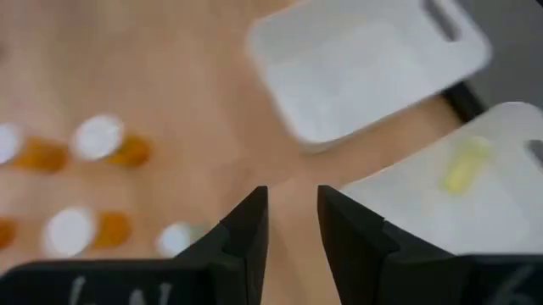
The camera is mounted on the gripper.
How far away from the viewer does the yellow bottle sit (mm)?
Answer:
about 291 millimeters
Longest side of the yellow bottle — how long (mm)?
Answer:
about 65 millimeters
